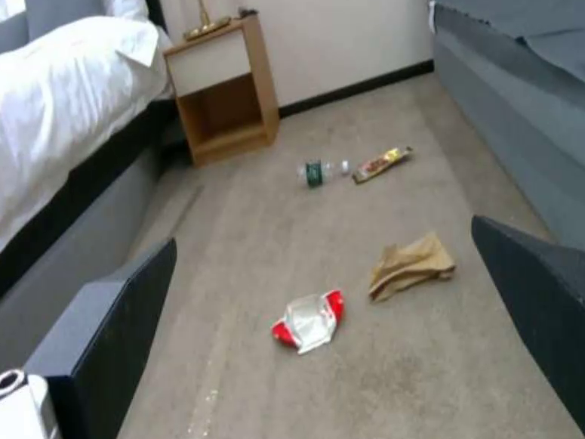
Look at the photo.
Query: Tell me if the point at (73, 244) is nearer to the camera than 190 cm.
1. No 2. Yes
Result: 2
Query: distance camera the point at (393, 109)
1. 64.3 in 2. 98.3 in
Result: 1
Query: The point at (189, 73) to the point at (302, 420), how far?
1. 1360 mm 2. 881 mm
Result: 1
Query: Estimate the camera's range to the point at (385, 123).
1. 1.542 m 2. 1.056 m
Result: 1
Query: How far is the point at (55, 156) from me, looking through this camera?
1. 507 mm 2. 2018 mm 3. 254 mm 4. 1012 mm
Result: 4
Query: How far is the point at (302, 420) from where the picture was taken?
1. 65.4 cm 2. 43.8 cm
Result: 1
